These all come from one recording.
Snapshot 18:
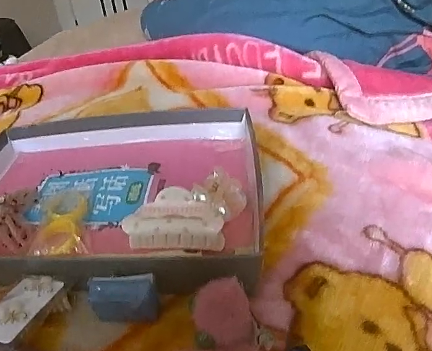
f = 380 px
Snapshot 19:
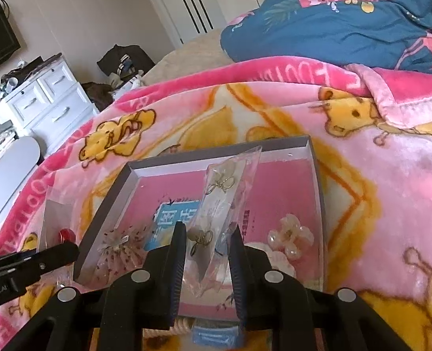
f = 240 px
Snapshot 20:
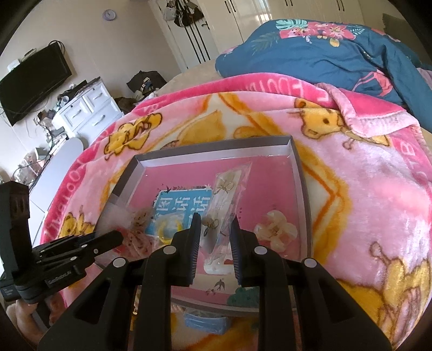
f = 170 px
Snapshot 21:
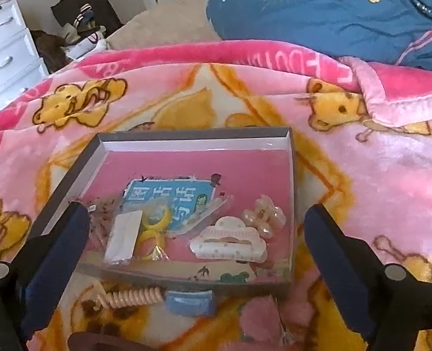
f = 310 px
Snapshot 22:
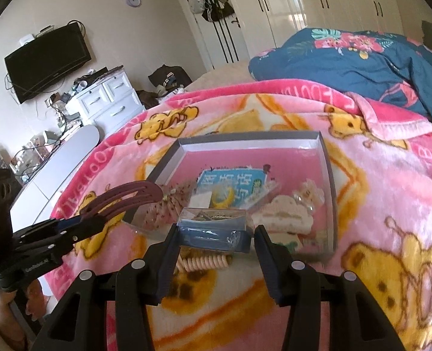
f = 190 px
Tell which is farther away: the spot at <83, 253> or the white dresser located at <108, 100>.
white dresser located at <108, 100>

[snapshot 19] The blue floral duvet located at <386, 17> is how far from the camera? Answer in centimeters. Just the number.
30.5

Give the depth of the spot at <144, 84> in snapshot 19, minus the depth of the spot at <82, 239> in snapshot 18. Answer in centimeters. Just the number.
67.2

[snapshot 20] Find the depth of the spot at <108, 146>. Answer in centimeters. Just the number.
46.9

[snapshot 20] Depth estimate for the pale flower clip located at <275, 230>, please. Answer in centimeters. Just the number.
15.2

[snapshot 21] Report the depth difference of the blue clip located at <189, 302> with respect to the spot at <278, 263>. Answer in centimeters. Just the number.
-4.3

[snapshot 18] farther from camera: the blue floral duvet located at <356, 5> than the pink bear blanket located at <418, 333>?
Yep

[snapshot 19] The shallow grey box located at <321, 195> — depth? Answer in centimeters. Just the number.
23.6

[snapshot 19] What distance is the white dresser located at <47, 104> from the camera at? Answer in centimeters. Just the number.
117.0

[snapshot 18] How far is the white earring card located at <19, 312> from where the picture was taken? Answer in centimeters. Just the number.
20.1

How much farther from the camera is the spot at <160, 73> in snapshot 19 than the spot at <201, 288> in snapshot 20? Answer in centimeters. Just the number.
83.8

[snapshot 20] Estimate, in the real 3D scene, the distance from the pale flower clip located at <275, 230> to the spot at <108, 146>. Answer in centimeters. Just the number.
54.5

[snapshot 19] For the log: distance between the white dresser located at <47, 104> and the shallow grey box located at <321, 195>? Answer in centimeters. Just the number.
153.7

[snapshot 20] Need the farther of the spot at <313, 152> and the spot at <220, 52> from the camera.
spot at <220, 52>

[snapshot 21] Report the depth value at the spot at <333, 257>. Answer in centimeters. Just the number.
9.3

